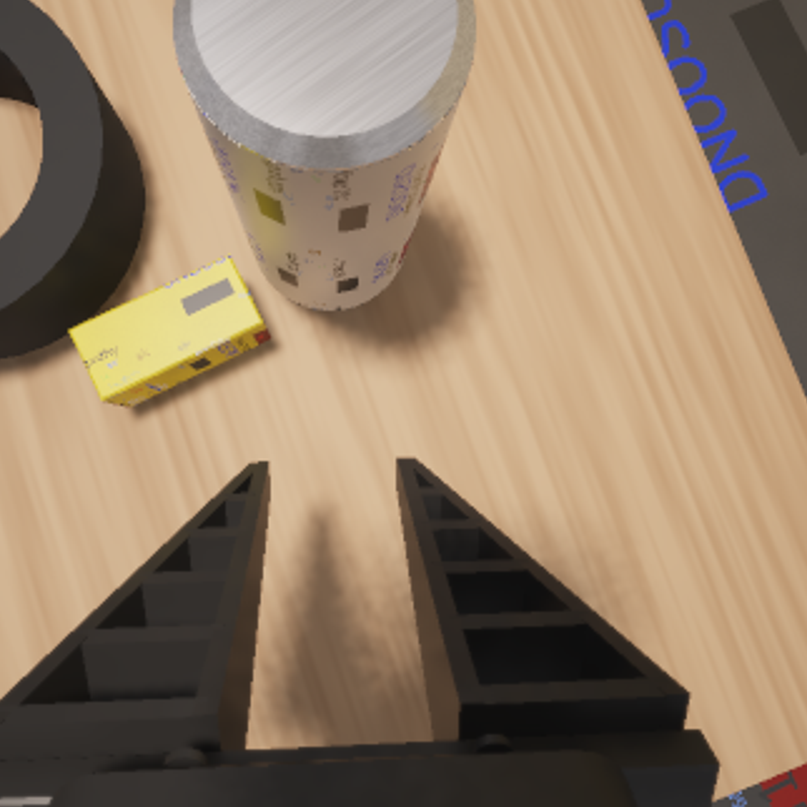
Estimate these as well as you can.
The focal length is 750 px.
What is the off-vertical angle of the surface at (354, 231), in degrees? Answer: 0°.
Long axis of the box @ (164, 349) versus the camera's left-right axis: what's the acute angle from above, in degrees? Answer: 27°.
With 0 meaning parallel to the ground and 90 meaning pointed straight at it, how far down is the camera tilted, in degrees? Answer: 83°.
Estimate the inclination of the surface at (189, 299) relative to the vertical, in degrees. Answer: 90°.
